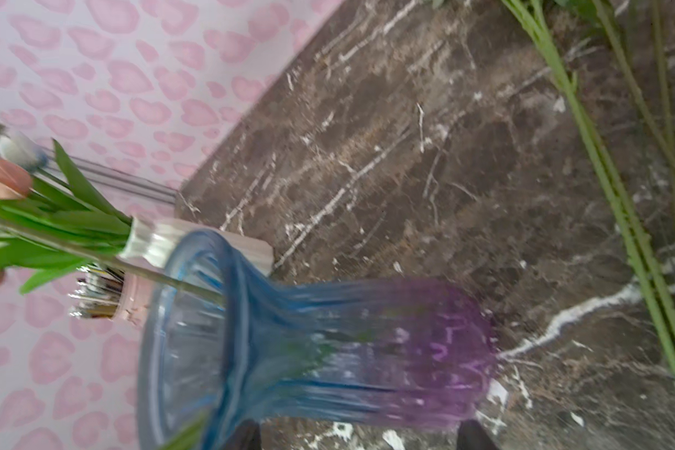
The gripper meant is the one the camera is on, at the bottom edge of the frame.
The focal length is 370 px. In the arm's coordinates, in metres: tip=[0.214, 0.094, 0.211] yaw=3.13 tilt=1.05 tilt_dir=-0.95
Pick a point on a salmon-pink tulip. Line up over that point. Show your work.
Salmon-pink tulip: at (4, 180)
Where the gripper would land: (592, 393)
Offset right in the image: about -0.332 m
Offset up in the image: about 0.146 m
Image right, in the arm's axes = (cos(yaw), sin(yaw)) = (cos(3.13), sin(3.13)) = (-1.000, 0.012)
Image up, in the arm's axes = (-sin(yaw), cos(yaw)) = (-0.012, -1.000)
Move = offset right * image right + offset up * image up = -0.332 * (-1.000, 0.012) + 0.146 * (-0.012, -1.000) = (0.330, -0.150) m
New position = tip + move = (0.214, 0.094) + (0.330, -0.150) = (0.544, -0.056) m
Length of the move = sqrt(0.330^2 + (-0.150)^2) = 0.362 m
Lined up to begin with (within 0.02 m)? 0.362 >= 0.02, so no
